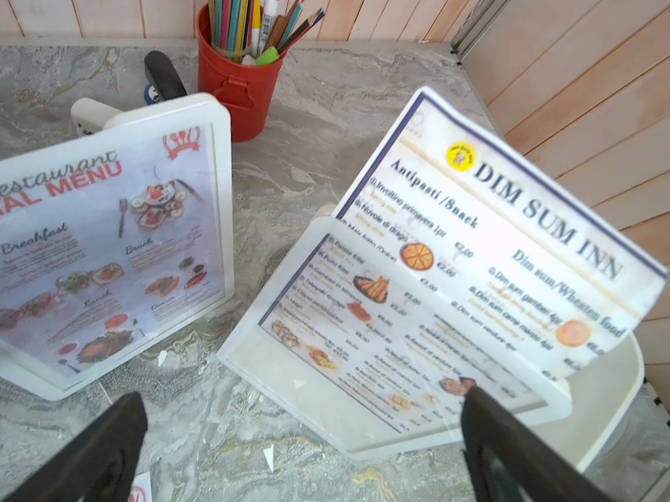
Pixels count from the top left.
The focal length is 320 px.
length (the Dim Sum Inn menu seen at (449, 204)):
13cm
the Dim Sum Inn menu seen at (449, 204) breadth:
7cm
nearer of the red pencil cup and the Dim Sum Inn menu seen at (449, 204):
The Dim Sum Inn menu
